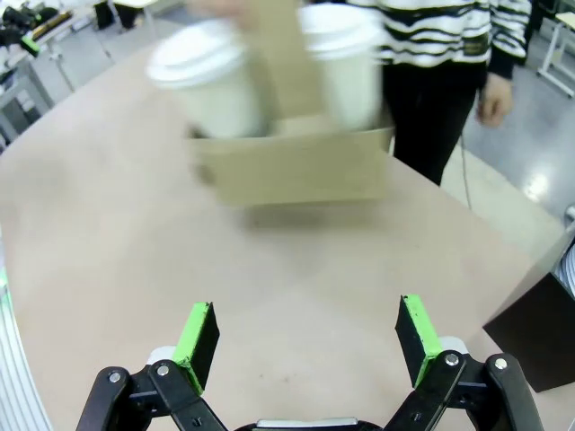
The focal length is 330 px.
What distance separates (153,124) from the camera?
56.7cm

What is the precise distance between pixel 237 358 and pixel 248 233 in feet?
0.51

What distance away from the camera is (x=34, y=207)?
49.5 centimetres

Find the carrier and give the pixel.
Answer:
(296,165)

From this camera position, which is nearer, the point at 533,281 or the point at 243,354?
the point at 533,281

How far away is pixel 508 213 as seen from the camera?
4.374 feet

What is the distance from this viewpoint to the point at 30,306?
38.1 cm

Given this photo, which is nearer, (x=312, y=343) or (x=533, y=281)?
(x=533, y=281)

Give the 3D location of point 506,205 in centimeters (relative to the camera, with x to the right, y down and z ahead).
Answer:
(107.8, -8.5, 136.0)

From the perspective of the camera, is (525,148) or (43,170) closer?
(43,170)

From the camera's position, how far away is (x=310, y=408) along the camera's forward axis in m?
0.28

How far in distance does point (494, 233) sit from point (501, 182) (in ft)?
4.55

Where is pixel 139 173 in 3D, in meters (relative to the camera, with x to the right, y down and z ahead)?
(-0.242, -0.080, 0.494)

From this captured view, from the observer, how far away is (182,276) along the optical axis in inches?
15.09

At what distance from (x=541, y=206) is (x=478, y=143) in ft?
1.69

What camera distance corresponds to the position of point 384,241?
1.236 feet

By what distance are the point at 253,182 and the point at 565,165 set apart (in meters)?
2.08

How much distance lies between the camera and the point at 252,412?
0.29 m
